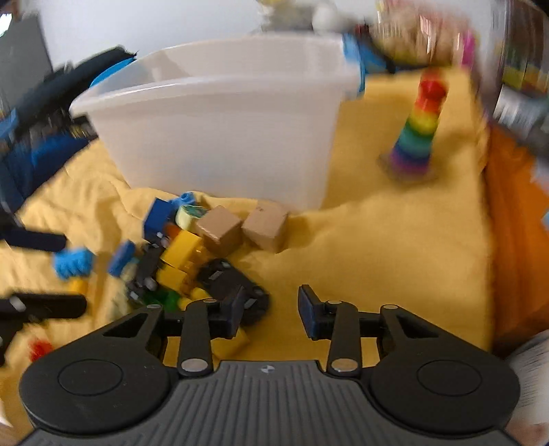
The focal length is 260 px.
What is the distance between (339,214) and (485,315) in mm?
156

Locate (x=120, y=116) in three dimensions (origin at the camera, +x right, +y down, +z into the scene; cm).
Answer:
(-12.7, -9.6, 17.1)

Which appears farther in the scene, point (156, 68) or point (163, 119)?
point (156, 68)

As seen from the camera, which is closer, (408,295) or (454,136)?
(408,295)

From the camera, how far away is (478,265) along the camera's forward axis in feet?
0.55

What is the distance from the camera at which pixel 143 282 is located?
6.56 inches

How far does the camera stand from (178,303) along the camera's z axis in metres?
0.17

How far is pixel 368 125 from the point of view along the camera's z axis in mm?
310

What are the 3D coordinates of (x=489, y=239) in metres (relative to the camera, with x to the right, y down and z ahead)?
(0.211, 0.008, 0.183)

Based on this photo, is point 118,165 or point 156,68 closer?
point 118,165

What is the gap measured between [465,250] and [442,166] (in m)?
0.12

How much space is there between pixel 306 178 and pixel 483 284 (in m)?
0.17

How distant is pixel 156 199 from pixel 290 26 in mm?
525

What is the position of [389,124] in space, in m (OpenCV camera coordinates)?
(0.159, -0.147, 0.301)

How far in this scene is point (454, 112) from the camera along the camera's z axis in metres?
0.25

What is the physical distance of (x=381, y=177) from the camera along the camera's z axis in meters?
0.26

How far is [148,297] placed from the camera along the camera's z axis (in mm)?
165

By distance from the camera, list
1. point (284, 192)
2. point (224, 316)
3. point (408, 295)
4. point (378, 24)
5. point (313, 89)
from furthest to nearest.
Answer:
point (378, 24) → point (284, 192) → point (408, 295) → point (313, 89) → point (224, 316)

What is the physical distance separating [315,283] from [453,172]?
0.22 meters

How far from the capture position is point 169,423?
0.117ft

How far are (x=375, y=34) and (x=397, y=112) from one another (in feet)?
0.64

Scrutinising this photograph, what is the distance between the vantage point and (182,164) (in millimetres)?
209

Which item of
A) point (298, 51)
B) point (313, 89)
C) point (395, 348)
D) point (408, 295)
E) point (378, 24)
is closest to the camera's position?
point (395, 348)
